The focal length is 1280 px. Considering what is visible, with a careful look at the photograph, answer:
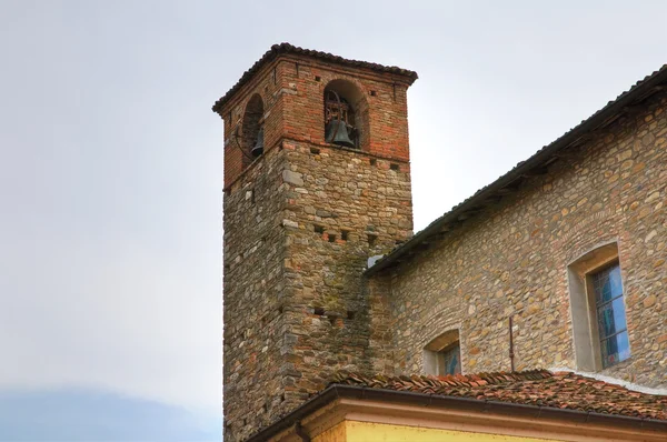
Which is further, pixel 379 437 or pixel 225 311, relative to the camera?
pixel 225 311

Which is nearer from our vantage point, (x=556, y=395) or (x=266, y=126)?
(x=556, y=395)

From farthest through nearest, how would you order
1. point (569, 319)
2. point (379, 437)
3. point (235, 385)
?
point (235, 385), point (569, 319), point (379, 437)

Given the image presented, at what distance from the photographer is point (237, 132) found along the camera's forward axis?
2062 cm

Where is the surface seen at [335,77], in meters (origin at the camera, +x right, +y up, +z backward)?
(0.03, 2.24, -19.92)

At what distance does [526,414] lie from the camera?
1062 cm

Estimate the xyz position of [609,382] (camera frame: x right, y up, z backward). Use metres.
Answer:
(2.98, -1.74, -13.78)

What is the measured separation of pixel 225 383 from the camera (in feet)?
62.7

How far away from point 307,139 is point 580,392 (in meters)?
7.84

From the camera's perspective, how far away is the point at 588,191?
14.5 m

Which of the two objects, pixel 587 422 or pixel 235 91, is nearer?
pixel 587 422

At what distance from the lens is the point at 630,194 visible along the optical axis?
45.8 ft

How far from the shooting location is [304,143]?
19.0m

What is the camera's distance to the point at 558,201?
1502cm

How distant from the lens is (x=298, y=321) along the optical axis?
1761cm

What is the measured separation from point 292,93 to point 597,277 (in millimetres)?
6496

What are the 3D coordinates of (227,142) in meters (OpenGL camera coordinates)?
(-1.74, 1.29, -20.98)

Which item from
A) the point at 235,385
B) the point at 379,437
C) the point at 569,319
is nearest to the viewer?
the point at 379,437

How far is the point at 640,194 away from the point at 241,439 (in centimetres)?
715

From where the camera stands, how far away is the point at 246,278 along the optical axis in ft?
62.5

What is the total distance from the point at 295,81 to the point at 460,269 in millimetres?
4570

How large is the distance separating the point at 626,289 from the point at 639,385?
109cm

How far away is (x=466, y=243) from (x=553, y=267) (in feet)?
6.38
